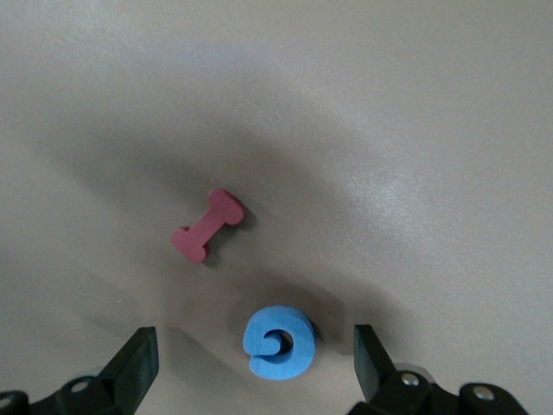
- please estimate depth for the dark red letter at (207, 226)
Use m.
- 0.141 meters
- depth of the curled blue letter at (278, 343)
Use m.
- 0.146 meters
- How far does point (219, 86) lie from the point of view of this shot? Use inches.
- 5.5 inches
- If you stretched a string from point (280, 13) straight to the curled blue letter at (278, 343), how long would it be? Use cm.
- 13.9 centimeters
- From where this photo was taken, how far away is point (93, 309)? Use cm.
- 15.3 centimeters
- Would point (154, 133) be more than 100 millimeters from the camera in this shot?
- yes
